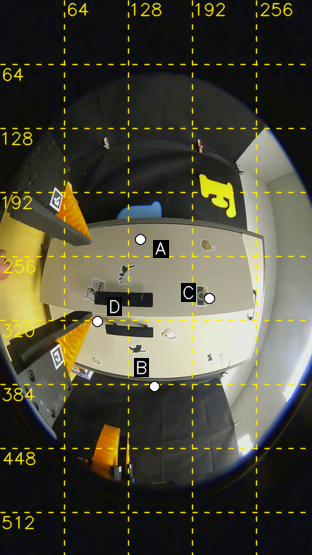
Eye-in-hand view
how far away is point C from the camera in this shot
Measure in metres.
0.307
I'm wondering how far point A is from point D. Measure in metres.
0.257
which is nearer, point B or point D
point D
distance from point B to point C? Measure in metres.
0.950
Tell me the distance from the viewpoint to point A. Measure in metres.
0.366
